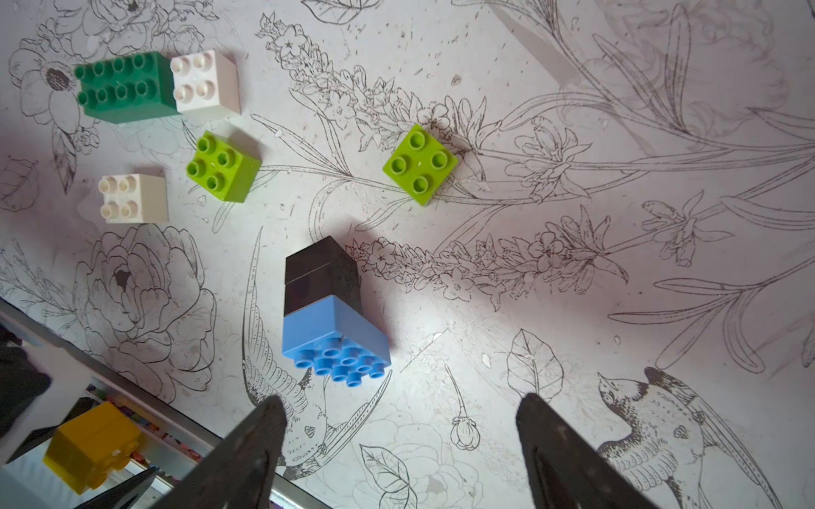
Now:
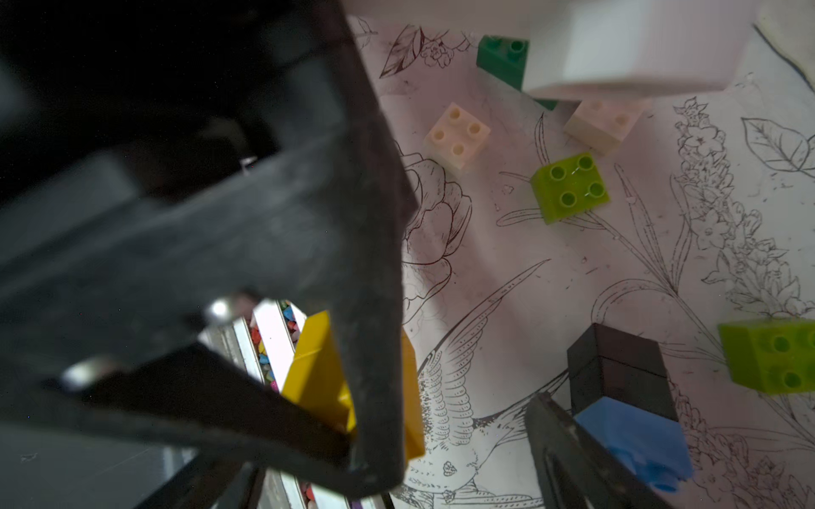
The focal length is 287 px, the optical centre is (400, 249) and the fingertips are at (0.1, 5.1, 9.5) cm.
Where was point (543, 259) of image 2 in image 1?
[259, 230]
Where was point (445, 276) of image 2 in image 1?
[211, 301]
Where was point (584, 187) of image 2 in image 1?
[216, 164]
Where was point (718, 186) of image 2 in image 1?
[322, 70]
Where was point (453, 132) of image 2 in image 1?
[118, 197]
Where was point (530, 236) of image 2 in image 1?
[239, 221]
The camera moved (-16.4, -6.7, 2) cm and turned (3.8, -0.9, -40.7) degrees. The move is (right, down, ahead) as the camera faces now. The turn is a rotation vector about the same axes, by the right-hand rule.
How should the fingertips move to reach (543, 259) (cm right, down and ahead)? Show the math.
Match in image 1: (259, 230)
Lens distortion: small
With the camera's turn undone = (259, 230) rotated by (-3.8, 0.9, 40.7) degrees = (305, 164)
Shift in x = 305 - 543 = -238 px
Pixels from centre = 305 - 400 = -95 px
Depth = (focal length * move right - pixels from centre * move ahead) / shift = (287 * (-16.4) - (-95) * 2) / (-238) = (-4706.8 - (-190)) / (-238) = -4516.8 / (-238) = 19.0 cm
Right of the camera = (x - centre x) * depth / focal length = (543 - 400) * 19.0 / 287 = 9.5 cm
Down from the camera = (y - centre y) * depth / focal length = (259 - 249) * 19.0 / 287 = 0.7 cm
Offset = (right, down, depth) - fingertips = (9.5, 0.7, 19.0) - (0.1, 5.1, 9.5) = (9.4, -4.4, 9.5) cm
Would the fingertips close on that exact spot? no
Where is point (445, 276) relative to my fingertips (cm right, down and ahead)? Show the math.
Match in image 1: (211, 301)
Lens distortion: small
With the camera's turn undone = (211, 301) rotated by (-3.8, 0.9, 40.7) degrees = (223, 185)
Shift in x = 223 - 445 = -222 px
Pixels from centre = 223 - 400 = -177 px
Depth = (focal length * move right - pixels from centre * move ahead) / shift = (287 * (-16.4) - (-177) * 2) / (-222) = (-4706.8 - (-354)) / (-222) = -4352.8 / (-222) = 19.6 cm
Right of the camera = (x - centre x) * depth / focal length = (445 - 400) * 19.6 / 287 = 3.1 cm
Down from the camera = (y - centre y) * depth / focal length = (276 - 249) * 19.6 / 287 = 1.8 cm
Offset = (right, down, depth) - fingertips = (3.1, 1.8, 19.6) - (0.1, 5.1, 9.5) = (3.0, -3.3, 10.1) cm
Would the fingertips close on that exact spot? no
